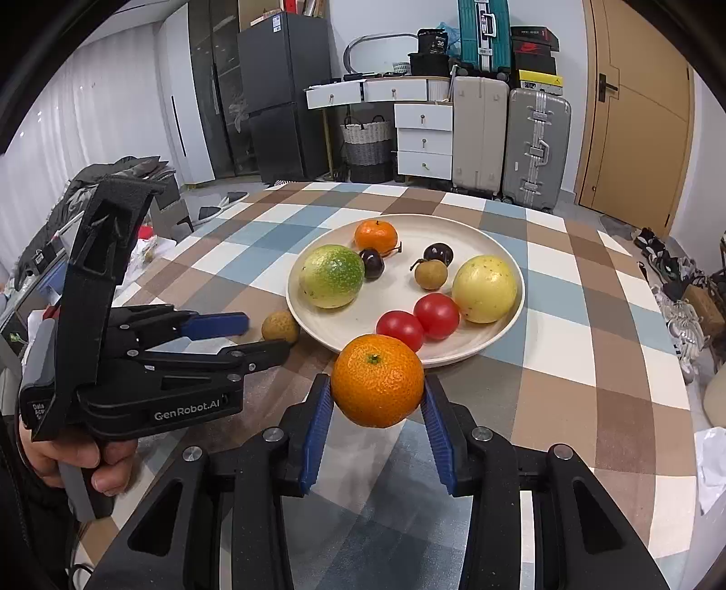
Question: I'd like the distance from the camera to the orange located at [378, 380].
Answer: 0.111 meters.

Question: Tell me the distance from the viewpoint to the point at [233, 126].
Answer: 2.104 meters.

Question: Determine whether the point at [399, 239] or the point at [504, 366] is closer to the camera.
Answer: The point at [504, 366].

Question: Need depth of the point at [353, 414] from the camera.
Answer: 0.114 meters.

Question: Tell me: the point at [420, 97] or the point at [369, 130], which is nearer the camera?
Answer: The point at [420, 97].

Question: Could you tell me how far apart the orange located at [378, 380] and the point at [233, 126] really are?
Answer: 3.159 meters.

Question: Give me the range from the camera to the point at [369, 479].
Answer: 0.150 meters.

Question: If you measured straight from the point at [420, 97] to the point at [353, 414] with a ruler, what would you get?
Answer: 1.969 meters.

